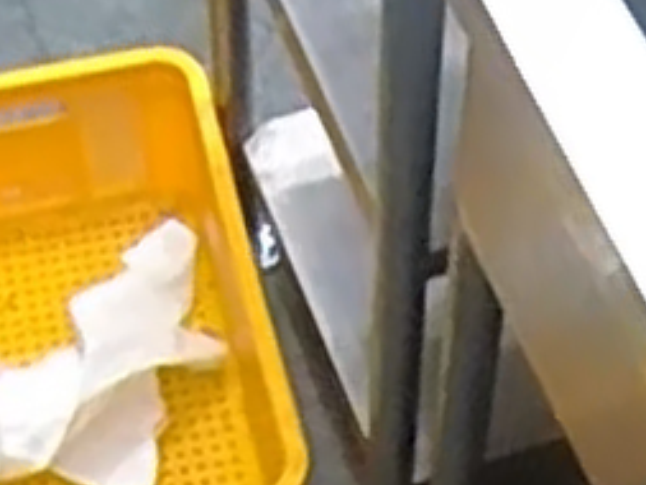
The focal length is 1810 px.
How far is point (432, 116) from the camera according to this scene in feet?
3.561

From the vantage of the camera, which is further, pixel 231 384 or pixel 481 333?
pixel 231 384

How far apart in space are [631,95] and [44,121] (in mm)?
1018

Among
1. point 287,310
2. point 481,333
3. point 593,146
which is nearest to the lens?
point 593,146

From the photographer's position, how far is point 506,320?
43.93 inches

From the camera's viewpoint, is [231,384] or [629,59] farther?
[231,384]

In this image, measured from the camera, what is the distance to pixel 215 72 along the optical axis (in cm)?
157.2

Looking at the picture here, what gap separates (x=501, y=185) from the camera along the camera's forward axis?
105.7 cm

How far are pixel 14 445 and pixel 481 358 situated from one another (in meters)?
0.547

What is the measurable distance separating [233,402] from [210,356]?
0.048 m

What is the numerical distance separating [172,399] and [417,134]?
24.51 inches

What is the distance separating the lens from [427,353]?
127.3 cm

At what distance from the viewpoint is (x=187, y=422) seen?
1.665 m

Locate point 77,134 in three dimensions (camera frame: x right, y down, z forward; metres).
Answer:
(-0.237, -0.105, 1.743)

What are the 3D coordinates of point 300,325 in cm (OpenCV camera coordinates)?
(-2.1, 7.4, 162.0)

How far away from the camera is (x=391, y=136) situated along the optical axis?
1.108m

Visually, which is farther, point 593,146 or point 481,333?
point 481,333

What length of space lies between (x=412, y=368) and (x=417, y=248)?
0.152m

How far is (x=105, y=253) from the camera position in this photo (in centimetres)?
178.3

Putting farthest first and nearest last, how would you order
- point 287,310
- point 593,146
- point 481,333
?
point 287,310, point 481,333, point 593,146

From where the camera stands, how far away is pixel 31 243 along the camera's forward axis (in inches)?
70.27

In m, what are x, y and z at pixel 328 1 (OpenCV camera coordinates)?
(0.003, -0.176, 1.323)

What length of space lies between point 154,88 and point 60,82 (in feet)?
0.313
